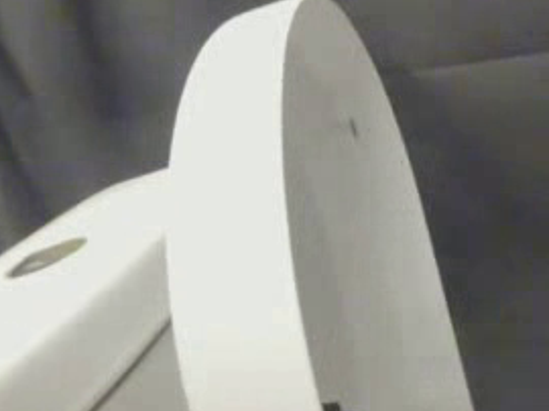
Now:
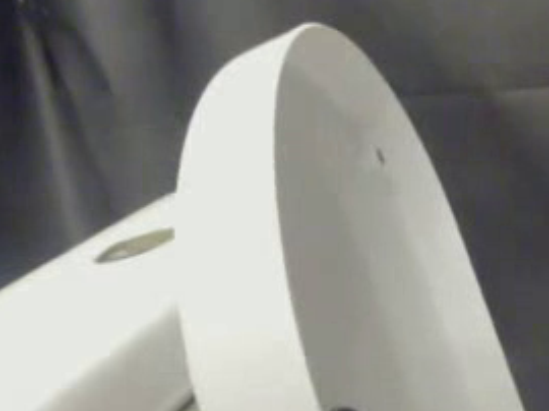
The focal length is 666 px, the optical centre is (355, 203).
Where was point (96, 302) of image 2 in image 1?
[6, 317]
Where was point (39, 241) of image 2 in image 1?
out of view
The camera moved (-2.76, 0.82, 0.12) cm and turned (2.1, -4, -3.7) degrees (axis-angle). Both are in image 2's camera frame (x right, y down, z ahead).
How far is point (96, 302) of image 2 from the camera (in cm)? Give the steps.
In image 1: (6, 317)
Lens distortion: too large to triangulate
Estimated depth ≈ 25.0 cm
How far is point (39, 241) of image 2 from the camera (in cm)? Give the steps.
In image 1: out of view, so can't triangulate
Estimated depth ≈ 60.1 cm
